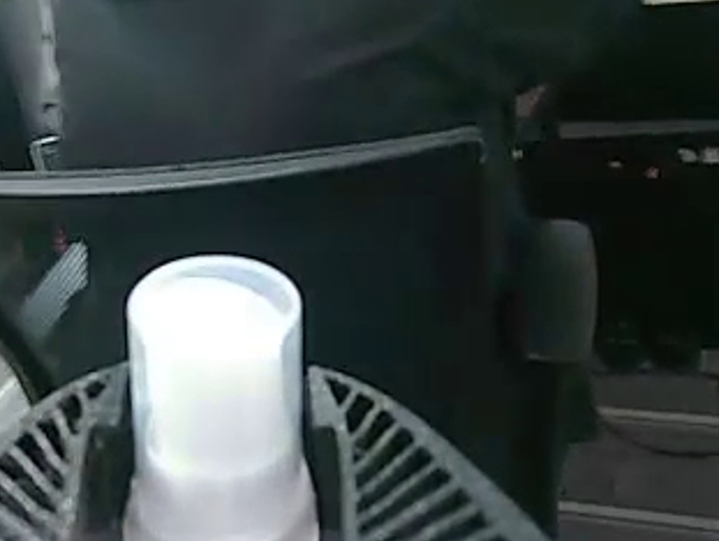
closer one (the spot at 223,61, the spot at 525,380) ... the spot at 223,61
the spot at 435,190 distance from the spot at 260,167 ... 12 centimeters
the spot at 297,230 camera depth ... 69 centimeters
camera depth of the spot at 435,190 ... 69 centimeters
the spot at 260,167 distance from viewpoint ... 66 centimeters
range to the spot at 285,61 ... 79 centimeters
